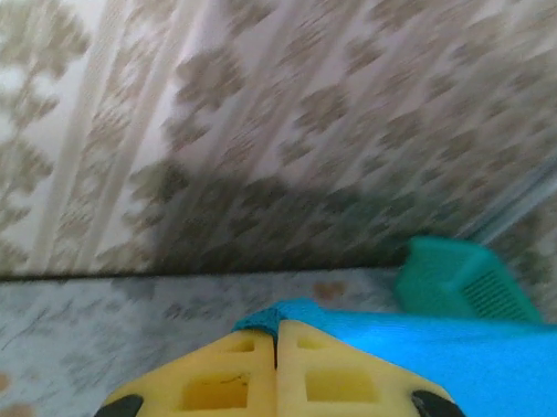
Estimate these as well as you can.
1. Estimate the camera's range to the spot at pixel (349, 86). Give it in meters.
The camera is 0.460 meters from the spot at pixel (349, 86).
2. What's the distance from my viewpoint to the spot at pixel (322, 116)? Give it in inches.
18.9 inches, roughly.
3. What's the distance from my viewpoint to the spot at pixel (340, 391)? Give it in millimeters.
Looks like 75 millimeters.
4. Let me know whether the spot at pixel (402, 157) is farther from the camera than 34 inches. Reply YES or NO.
NO
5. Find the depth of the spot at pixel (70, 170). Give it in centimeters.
Estimated at 40.3 centimeters.
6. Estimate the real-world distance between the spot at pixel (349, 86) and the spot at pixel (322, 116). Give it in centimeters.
Best guess: 4.5 centimeters.
